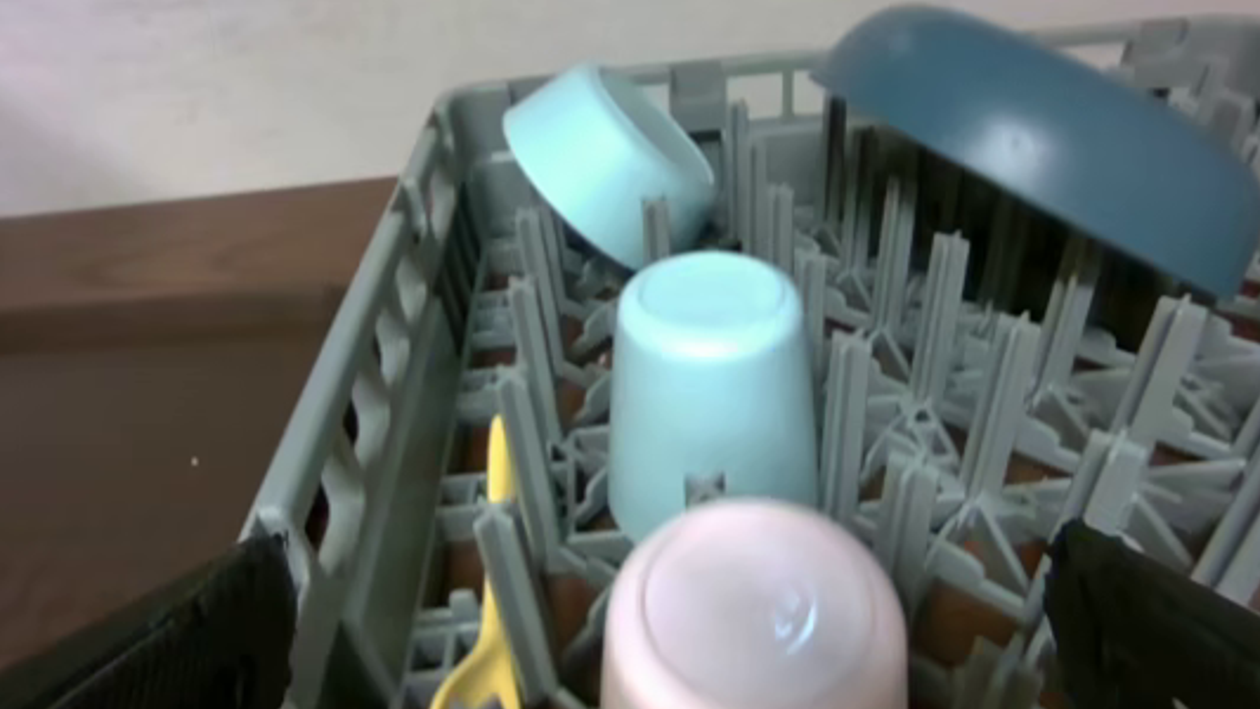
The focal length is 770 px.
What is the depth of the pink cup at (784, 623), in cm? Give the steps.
Real span ≈ 5.6 cm
Edge pixels: (606, 623), (904, 623)
Span in the image = 904 - 606 = 298 px
Distance = focal length × real span / span in the image = 770 × 5.6 / 298 = 14.5 cm
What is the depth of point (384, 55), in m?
0.55
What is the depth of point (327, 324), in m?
0.43
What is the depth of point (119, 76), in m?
0.54
